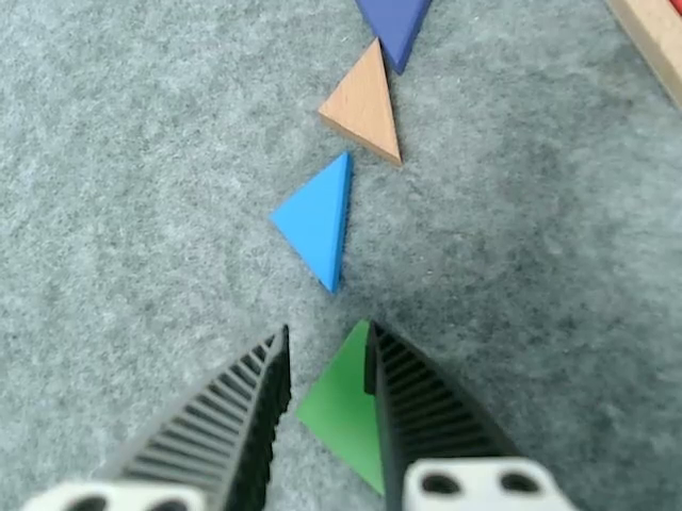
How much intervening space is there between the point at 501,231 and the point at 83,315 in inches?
6.27

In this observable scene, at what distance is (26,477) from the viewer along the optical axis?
182mm

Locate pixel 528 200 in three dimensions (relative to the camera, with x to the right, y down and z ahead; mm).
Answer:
(57, -17, 146)

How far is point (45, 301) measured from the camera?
0.198m

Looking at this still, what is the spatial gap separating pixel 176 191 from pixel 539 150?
0.133 m

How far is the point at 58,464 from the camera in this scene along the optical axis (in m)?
0.178

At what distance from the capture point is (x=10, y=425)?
18.9 cm

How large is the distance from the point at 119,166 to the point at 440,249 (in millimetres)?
139

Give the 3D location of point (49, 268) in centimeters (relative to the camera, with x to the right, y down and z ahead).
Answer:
(-12.1, 0.5, 20.2)

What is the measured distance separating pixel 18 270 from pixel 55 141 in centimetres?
6.0

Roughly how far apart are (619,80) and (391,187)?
75mm

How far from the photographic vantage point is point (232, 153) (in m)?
0.186

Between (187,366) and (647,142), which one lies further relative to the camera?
(187,366)

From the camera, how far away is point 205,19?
20.7 centimetres

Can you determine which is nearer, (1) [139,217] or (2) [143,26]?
(1) [139,217]

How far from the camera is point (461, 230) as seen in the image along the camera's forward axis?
0.494 ft

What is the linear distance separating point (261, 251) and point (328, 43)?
84 mm

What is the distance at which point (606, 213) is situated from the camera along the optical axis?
13.9 centimetres

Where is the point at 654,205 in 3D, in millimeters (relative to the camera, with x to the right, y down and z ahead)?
(88, -14, 135)

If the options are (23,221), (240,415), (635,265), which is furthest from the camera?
(23,221)

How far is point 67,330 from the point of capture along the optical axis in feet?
0.628

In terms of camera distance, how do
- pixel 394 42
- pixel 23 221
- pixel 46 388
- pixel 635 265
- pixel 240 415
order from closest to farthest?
pixel 240 415
pixel 635 265
pixel 394 42
pixel 46 388
pixel 23 221

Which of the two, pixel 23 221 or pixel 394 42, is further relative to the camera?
pixel 23 221
